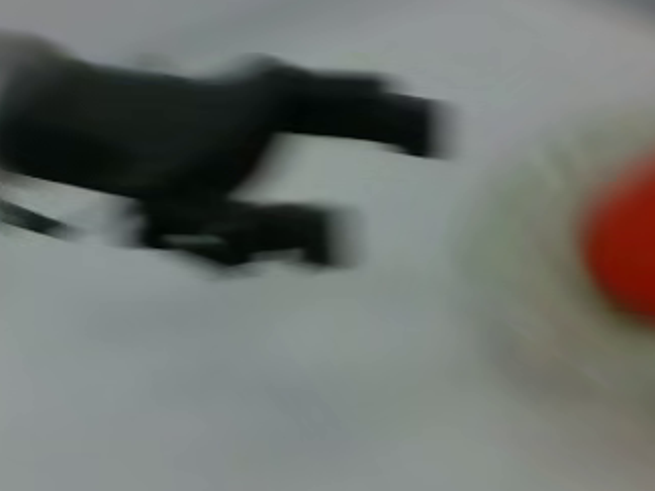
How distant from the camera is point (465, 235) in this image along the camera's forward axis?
1.856 ft

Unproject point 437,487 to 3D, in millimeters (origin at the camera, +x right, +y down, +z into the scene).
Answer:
(39, 87, 439)

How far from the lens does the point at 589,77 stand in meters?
0.671

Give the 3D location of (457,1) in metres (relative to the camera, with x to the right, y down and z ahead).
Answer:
(0.082, -0.154, 0.788)

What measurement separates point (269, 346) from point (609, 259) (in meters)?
0.145

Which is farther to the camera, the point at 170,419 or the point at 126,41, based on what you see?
the point at 126,41

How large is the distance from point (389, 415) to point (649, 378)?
0.318ft

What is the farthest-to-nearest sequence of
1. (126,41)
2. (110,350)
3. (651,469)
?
(126,41) → (110,350) → (651,469)

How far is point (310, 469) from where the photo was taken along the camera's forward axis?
45.9 centimetres

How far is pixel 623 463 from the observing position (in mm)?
434

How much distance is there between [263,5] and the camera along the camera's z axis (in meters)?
0.849

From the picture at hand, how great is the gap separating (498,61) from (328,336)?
252mm

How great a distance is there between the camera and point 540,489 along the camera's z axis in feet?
1.410

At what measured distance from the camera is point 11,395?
1.748 ft

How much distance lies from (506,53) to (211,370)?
29.5 cm

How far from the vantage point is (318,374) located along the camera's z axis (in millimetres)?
504

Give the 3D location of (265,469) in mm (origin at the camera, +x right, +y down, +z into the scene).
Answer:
(-23, 86, 463)

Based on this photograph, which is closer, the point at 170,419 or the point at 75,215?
the point at 170,419

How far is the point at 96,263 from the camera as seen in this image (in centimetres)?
60.9

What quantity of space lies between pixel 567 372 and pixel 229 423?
134 millimetres

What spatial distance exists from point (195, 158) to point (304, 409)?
13.8 centimetres

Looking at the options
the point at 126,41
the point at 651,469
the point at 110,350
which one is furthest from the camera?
the point at 126,41
